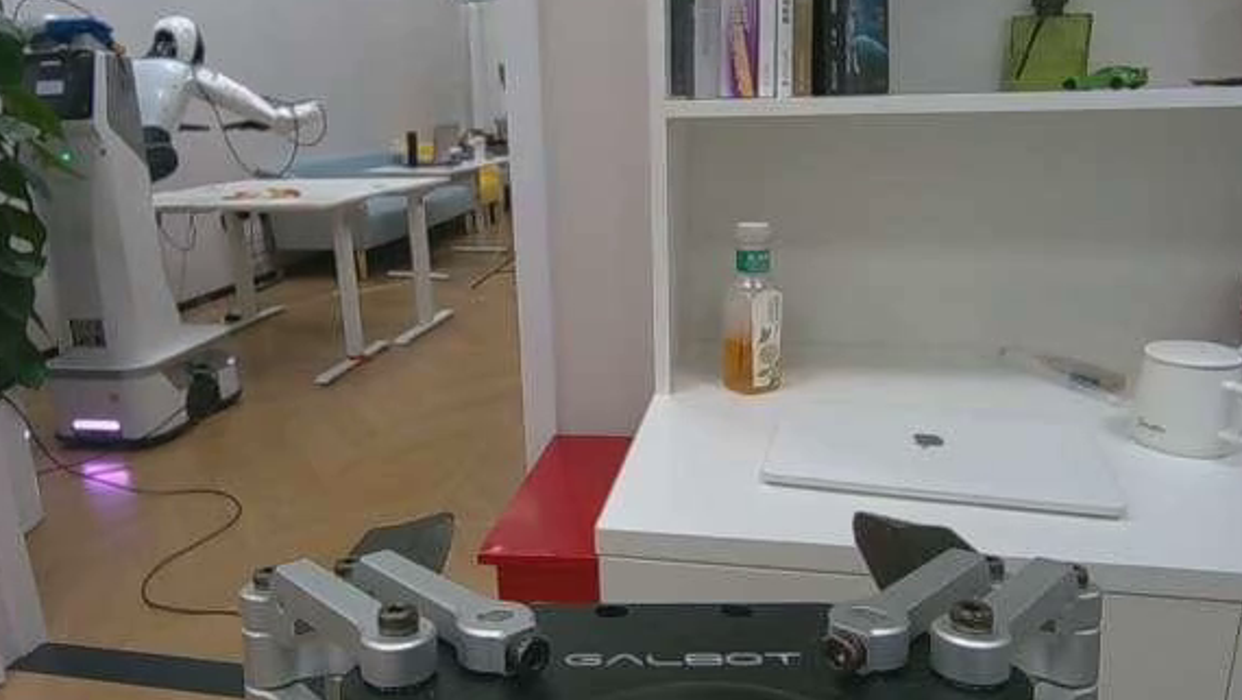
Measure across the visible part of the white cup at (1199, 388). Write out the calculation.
True span ≈ 10.9 cm
Opposite edges: (1193, 457), (1204, 344)
Span in pixels = √((1204 - 1193)² + (457 - 344)²) = 114 px
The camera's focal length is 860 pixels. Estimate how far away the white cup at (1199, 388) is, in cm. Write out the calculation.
Depth = focal length · true span / span in pixels = 860 · 10.9 / 114 = 82.2 cm
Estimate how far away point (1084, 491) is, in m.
0.73
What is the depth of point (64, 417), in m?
2.90
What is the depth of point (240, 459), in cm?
280.3
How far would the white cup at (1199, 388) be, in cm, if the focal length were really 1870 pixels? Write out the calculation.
Depth = focal length · true span / span in pixels = 1870 · 10.9 / 114 = 178.8 cm
